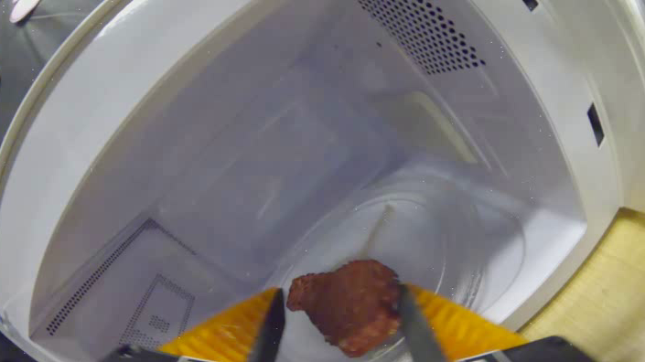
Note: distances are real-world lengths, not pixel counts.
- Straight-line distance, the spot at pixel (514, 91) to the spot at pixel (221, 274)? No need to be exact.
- 376 millimeters
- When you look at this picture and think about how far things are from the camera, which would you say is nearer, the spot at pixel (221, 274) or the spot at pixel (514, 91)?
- the spot at pixel (514, 91)
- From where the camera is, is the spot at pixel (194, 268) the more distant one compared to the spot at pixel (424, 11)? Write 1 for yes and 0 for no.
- 1
